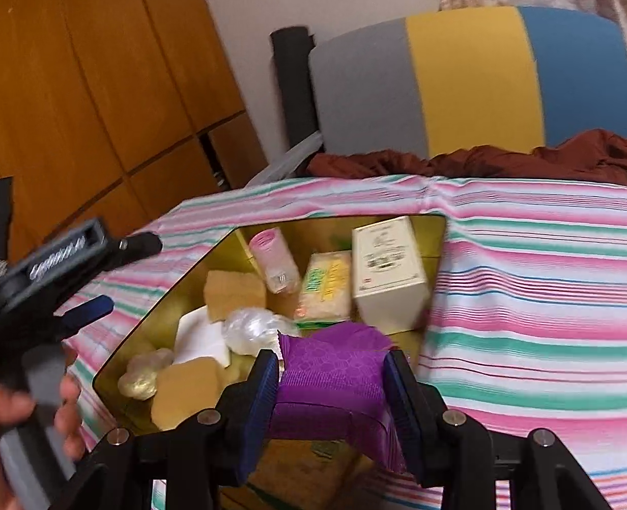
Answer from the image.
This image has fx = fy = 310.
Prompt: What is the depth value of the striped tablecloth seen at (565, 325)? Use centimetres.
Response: Around 18.3 centimetres.

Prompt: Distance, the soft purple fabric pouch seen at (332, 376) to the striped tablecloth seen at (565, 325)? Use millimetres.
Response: My estimate is 204 millimetres.

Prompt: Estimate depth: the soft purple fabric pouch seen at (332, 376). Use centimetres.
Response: Roughly 11.4 centimetres from the viewpoint.

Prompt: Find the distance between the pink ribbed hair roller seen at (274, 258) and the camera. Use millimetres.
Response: Somewhere near 313 millimetres.

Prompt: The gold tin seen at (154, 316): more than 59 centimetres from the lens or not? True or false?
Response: False

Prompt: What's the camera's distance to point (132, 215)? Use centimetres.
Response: Maybe 94.5 centimetres.

